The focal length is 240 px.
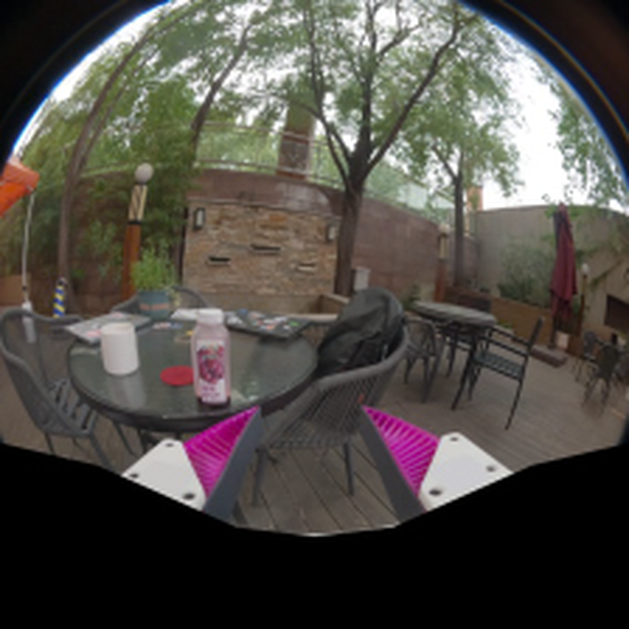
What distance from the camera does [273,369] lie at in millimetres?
541

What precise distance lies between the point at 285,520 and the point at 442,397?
1795 millimetres

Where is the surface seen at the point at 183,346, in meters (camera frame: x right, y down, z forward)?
(-0.360, 0.092, 0.597)

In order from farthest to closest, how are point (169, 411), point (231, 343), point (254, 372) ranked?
point (231, 343), point (254, 372), point (169, 411)

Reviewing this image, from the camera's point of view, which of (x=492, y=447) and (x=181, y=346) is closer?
(x=181, y=346)

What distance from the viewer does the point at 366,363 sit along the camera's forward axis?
0.77m

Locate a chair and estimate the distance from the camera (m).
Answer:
(329,405), 0.642 m

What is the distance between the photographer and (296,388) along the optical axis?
473 millimetres

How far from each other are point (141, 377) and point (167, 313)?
1.772 ft

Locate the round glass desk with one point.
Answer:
[147,388]

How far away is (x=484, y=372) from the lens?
257.7cm

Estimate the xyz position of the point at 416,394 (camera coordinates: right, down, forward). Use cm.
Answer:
(93.1, 75.1, 204.3)

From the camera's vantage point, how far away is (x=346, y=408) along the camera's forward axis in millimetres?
677

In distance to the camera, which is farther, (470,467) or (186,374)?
(186,374)

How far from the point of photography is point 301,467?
3.705 feet

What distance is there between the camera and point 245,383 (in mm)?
457

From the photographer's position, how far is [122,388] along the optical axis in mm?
330

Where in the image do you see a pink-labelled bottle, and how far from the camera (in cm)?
(212, 358), 33.7 cm

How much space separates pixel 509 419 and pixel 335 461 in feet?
4.97

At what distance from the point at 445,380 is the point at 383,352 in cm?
207.6
